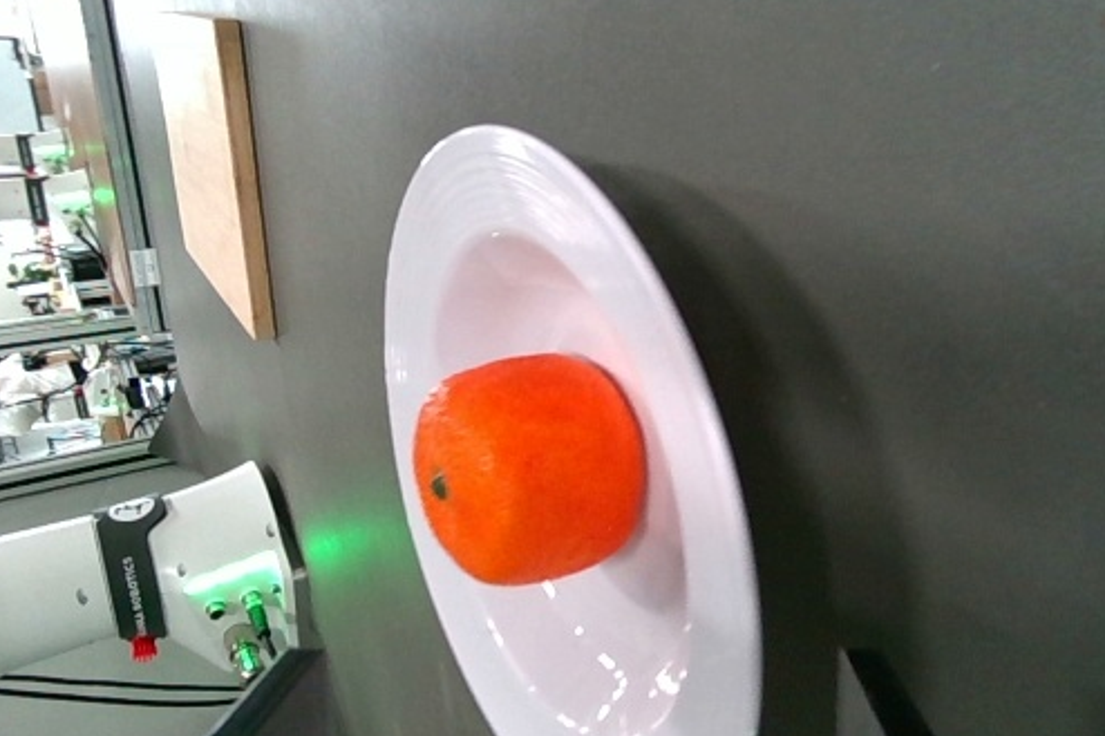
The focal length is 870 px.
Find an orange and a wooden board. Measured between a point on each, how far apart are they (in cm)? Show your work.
Orange: pixel (531, 459), depth ≈ 23.4 cm
Wooden board: pixel (197, 50), depth ≈ 65.8 cm
Difference across the image ≈ 40.5 cm
Depth difference = 65.8 - 23.4 = 42.4 cm
Distance = √(difference across the image² + depth difference²) = √(40.5² + 42.4²) = 58.6 cm
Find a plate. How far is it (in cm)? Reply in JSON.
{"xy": [614, 676], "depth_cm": 26.8}
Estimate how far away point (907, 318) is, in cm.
17.4
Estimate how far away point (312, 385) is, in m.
0.609
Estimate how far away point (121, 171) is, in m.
1.848
